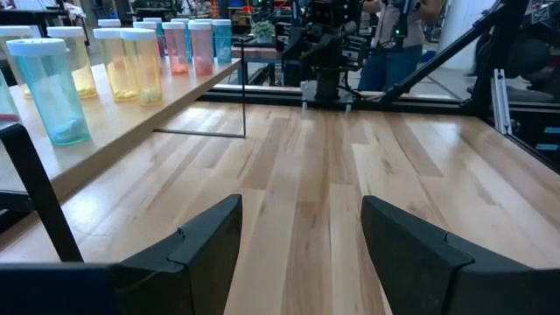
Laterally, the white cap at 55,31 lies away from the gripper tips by 8.1 in to the left.
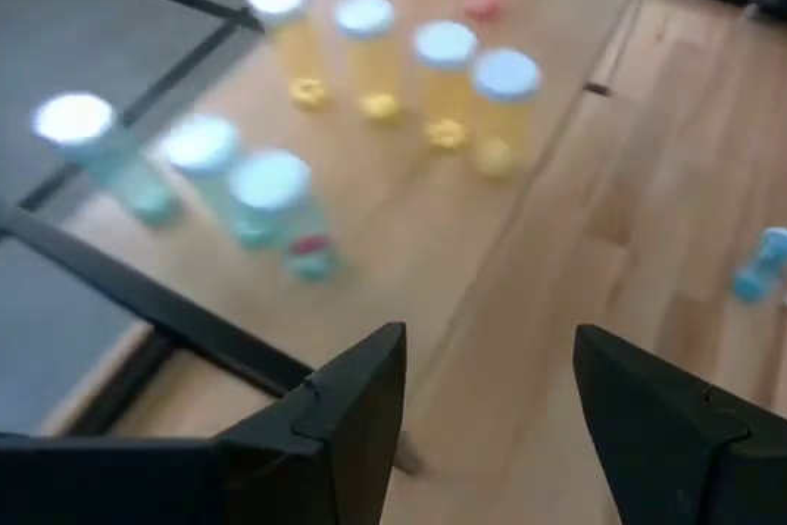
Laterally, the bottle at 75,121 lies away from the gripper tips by 6.3 in to the left.
